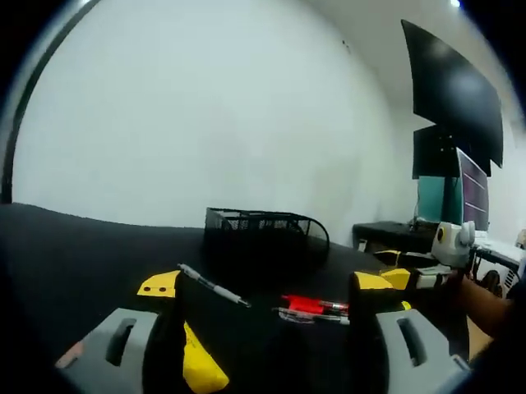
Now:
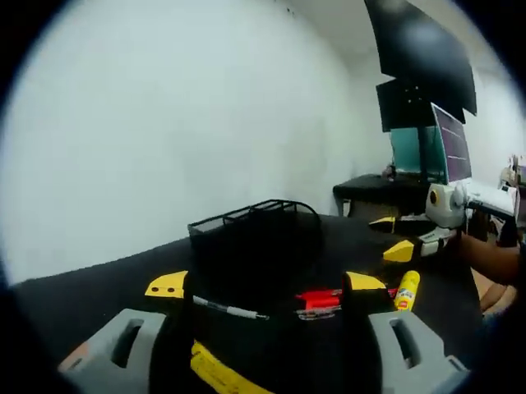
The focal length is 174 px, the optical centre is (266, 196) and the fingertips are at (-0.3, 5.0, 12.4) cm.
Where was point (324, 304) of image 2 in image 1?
[307, 309]
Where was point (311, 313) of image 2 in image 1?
[293, 314]
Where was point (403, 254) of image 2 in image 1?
[399, 281]
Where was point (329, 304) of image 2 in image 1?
[313, 311]
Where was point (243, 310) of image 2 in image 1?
[229, 292]
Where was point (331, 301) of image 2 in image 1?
[315, 309]
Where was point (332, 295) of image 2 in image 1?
[318, 304]
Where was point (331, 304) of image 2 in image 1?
[314, 311]
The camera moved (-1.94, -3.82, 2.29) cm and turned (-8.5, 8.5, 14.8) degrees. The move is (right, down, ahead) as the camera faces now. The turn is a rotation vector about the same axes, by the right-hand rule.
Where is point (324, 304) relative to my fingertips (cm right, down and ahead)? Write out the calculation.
Match in image 1: (307, 309)
Lens distortion: too large to triangulate
Depth by eye ≈ 18.0 cm
Right of the camera ≈ 7.2 cm
Down from the camera ≈ 13.5 cm
Offset = (right, down, depth) − fingertips = (7.2, 13.5, 18.0) − (-0.3, 5.0, 12.4) = (7.5, 8.5, 5.6) cm
If I closed now, would that point be between the fingertips? no
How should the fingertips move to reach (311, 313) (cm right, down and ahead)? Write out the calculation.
Match in image 1: (293, 314)
Lens distortion: too large to triangulate
Depth by eye ≈ 17.0 cm
Right of the camera ≈ 5.4 cm
Down from the camera ≈ 14.0 cm
Offset = (right, down, depth) − fingertips = (5.4, 14.0, 17.0) − (-0.3, 5.0, 12.4) = (5.7, 9.0, 4.6) cm
If I closed now, would that point be between the fingertips? no
